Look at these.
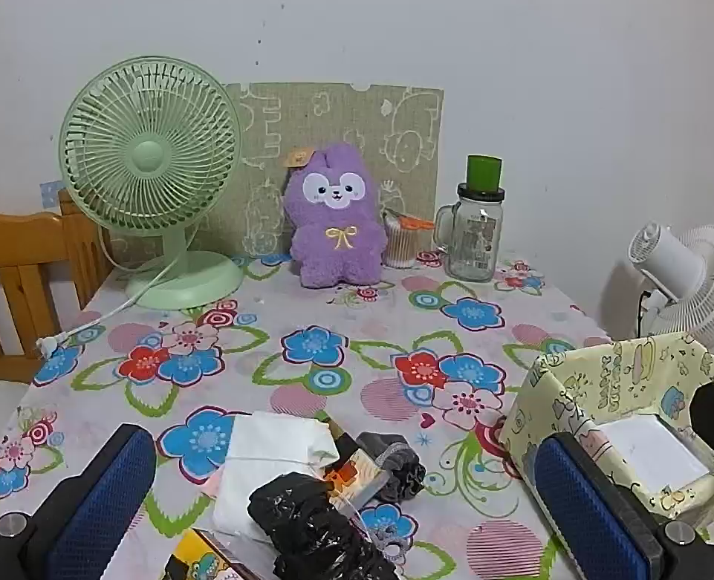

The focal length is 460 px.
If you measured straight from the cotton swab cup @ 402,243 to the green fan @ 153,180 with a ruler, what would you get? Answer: Approximately 15.1 inches
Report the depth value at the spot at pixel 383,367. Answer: Approximately 18.4 inches
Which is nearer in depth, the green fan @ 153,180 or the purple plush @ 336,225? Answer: The green fan
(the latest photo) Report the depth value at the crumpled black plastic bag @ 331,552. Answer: Approximately 8.8 inches
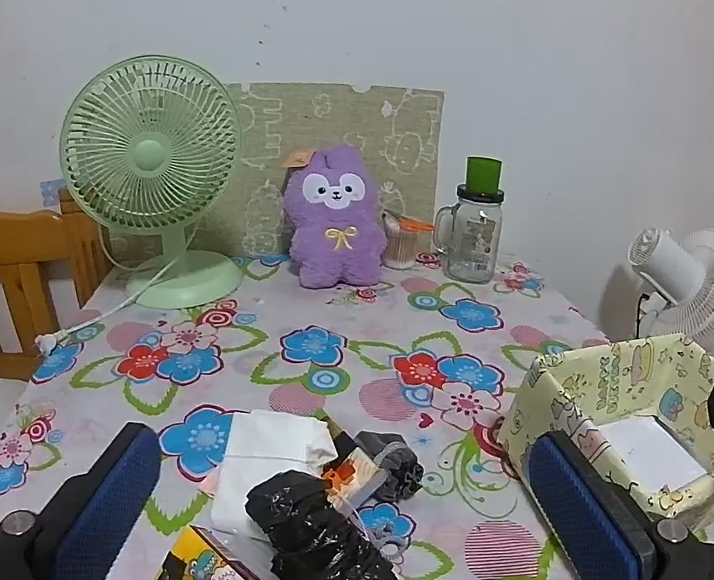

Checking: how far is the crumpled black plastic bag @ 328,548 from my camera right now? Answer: Approximately 8.8 inches
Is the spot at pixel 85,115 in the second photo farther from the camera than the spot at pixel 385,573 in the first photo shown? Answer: Yep
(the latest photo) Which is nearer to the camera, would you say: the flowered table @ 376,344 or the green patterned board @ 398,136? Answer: The flowered table
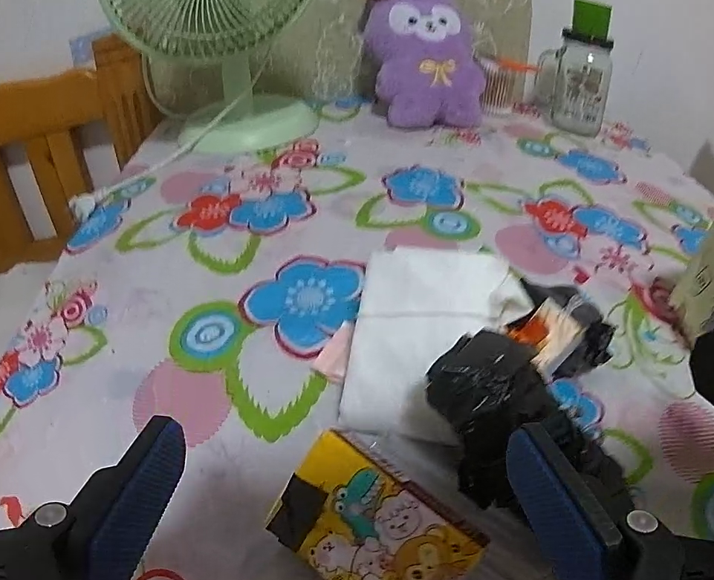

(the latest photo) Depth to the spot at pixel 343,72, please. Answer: Approximately 23.6 inches
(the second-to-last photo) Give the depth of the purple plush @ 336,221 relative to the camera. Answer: Approximately 24.8 inches
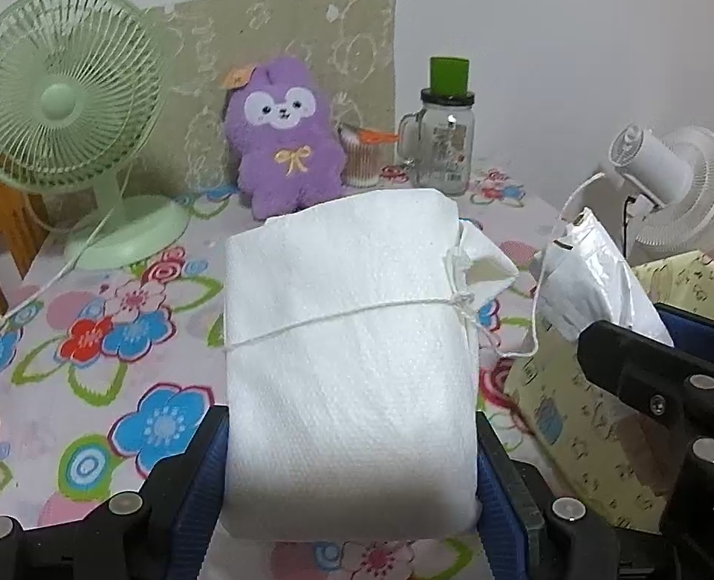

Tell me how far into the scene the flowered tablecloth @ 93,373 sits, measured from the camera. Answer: Approximately 13.3 inches
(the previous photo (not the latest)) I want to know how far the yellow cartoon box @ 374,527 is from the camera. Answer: Approximately 5.6 inches
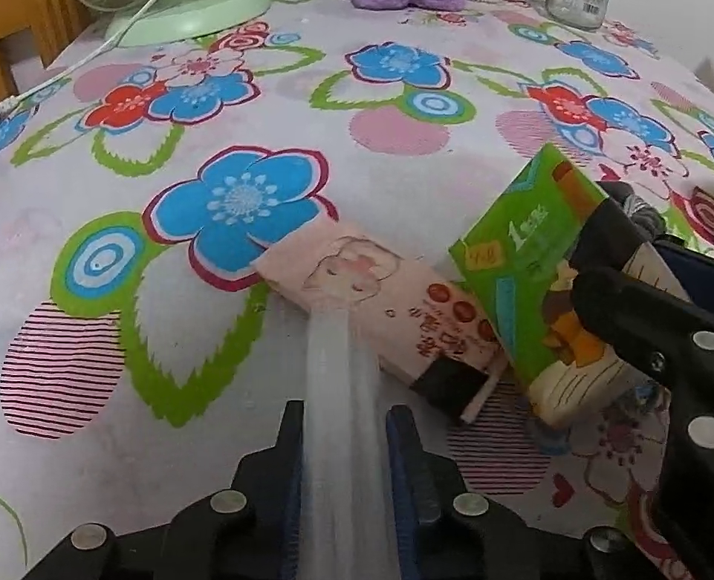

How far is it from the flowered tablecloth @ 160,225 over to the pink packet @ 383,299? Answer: Approximately 4.1 inches
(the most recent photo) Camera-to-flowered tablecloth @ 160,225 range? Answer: Approximately 7.2 inches
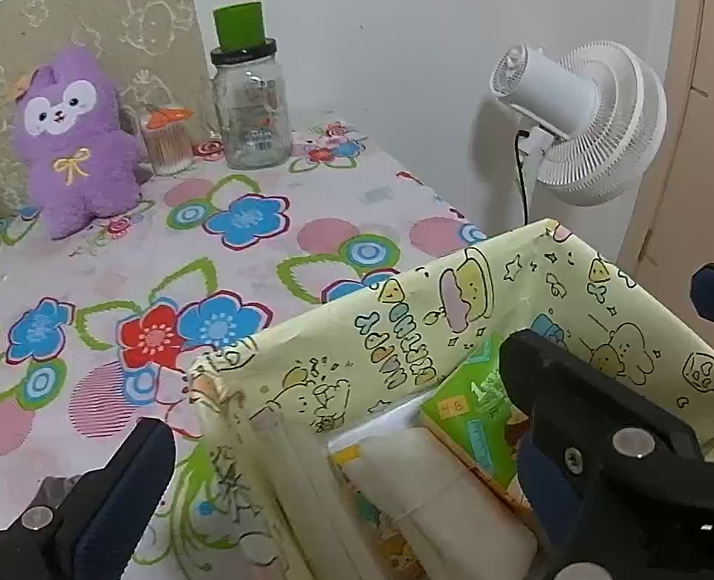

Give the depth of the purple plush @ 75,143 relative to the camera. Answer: Approximately 15.6 inches
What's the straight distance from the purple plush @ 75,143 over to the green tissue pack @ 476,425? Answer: Approximately 18.0 inches
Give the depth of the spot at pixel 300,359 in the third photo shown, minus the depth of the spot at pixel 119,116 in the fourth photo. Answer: -4.9 inches
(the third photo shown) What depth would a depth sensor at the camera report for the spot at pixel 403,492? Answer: Approximately 5.6 inches
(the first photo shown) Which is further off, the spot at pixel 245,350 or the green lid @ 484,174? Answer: The green lid @ 484,174
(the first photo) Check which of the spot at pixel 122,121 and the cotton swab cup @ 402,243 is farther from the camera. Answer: The cotton swab cup @ 402,243
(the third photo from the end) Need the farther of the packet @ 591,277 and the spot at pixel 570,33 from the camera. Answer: The spot at pixel 570,33
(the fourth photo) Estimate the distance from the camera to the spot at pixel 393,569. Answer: Approximately 8.6 inches
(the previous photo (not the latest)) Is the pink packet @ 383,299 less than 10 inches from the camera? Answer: Yep
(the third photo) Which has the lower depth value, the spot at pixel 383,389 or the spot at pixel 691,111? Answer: The spot at pixel 383,389
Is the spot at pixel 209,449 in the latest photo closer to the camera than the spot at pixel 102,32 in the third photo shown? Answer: Yep
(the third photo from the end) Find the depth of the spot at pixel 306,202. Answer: Approximately 21.9 inches
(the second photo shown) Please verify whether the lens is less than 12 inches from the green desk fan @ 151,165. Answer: Nope
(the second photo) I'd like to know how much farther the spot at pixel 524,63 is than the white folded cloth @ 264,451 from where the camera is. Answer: Approximately 15.9 inches
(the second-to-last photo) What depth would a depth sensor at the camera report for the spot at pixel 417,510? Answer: Approximately 3.0 inches
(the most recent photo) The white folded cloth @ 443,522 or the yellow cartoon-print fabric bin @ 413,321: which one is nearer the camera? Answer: The white folded cloth
